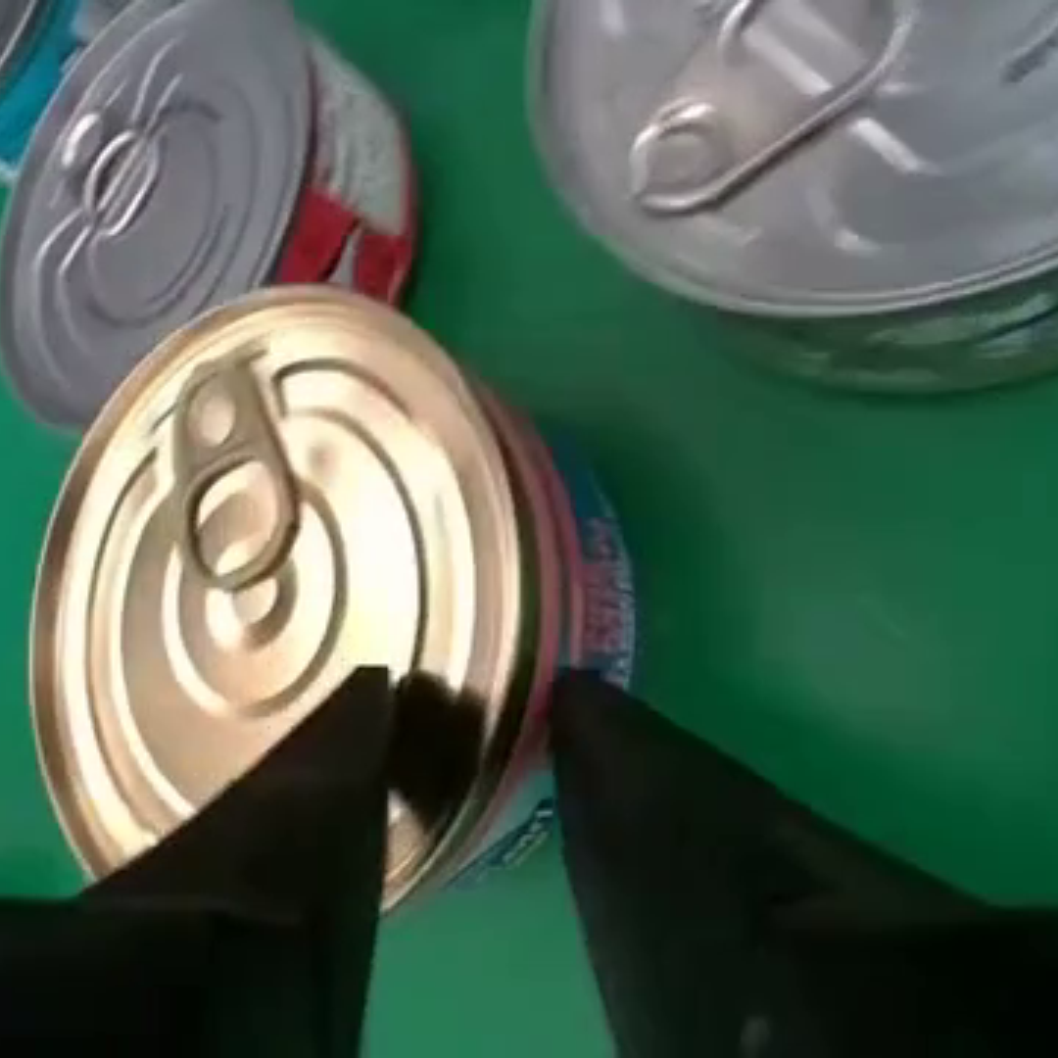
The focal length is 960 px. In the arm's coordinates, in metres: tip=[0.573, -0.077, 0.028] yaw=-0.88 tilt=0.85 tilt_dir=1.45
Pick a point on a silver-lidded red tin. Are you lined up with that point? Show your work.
Silver-lidded red tin: pixel (183, 177)
Going straight down, the gripper lands at: (483, 702)
Offset right in the picture ≈ -0.055 m
Offset up in the picture ≈ 0.090 m
Picture right, in the arm's axes = (cos(yaw), sin(yaw)) = (cos(-0.88), sin(-0.88)) = (0.637, -0.771)
Picture up, in the arm's axes = (-sin(yaw), cos(yaw)) = (0.771, 0.637)
Move = offset right · picture right + offset up · picture up = -0.055 · (0.637, -0.771) + 0.090 · (0.771, 0.637) = (0.034, 0.100) m
New position = tip + move = (0.573, -0.077) + (0.034, 0.100) = (0.607, 0.023) m
Length of the move = √(0.034² + 0.100²) = 0.106 m
Lined up (within 0.02 m)? 0.106 ≥ 0.02, so no
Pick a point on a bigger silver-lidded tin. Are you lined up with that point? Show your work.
Bigger silver-lidded tin: pixel (921, 133)
Going straight down, the gripper lands at: (483, 702)
Offset right in the picture ≈ 0.051 m
Offset up in the picture ≈ 0.052 m
Picture right, in the arm's axes = (cos(yaw), sin(yaw)) = (cos(-0.88), sin(-0.88)) = (0.637, -0.771)
Picture up, in the arm's axes = (-sin(yaw), cos(yaw)) = (0.771, 0.637)
Move = offset right · picture right + offset up · picture up = 0.051 · (0.637, -0.771) + 0.052 · (0.771, 0.637) = (0.073, -0.006) m
New position = tip + move = (0.573, -0.077) + (0.073, -0.006) = (0.646, -0.083) m
Length of the move = √(0.073² + (-0.006)²) = 0.073 m
Lined up (within 0.02 m)? 0.073 ≥ 0.02, so no
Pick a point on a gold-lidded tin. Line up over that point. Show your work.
Gold-lidded tin: pixel (286, 589)
Going straight down, the gripper lands at: (483, 702)
Offset right in the picture ≈ -0.019 m
Offset up in the picture ≈ 0.015 m
Picture right, in the arm's axes = (cos(yaw), sin(yaw)) = (cos(-0.88), sin(-0.88)) = (0.637, -0.771)
Picture up, in the arm's axes = (-sin(yaw), cos(yaw)) = (0.771, 0.637)
Move = offset right · picture right + offset up · picture up = -0.019 · (0.637, -0.771) + 0.015 · (0.771, 0.637) = (-0.001, 0.024) m
New position = tip + move = (0.573, -0.077) + (-0.001, 0.024) = (0.572, -0.053) m
Length of the move = √((-0.001)² + 0.024²) = 0.024 m
Lined up before moving (within 0.02 m)? 0.024 ≥ 0.02, so no
